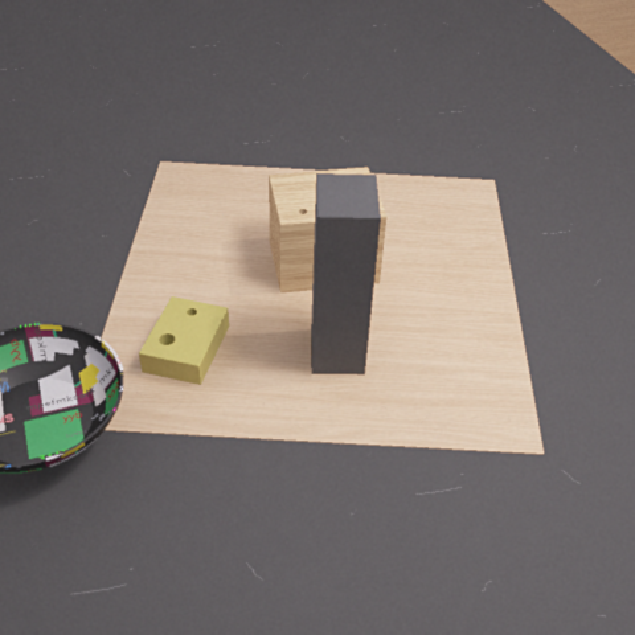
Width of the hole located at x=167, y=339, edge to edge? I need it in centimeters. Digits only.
1.3
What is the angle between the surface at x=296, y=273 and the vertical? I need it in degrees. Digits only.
0
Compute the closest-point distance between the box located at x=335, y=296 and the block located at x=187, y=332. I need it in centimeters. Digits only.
7.0
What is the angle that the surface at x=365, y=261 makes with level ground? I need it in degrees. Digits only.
90
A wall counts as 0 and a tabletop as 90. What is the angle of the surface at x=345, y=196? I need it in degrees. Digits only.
90
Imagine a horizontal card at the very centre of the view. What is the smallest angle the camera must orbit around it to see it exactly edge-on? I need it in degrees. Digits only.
44
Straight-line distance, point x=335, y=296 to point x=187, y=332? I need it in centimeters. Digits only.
13.5
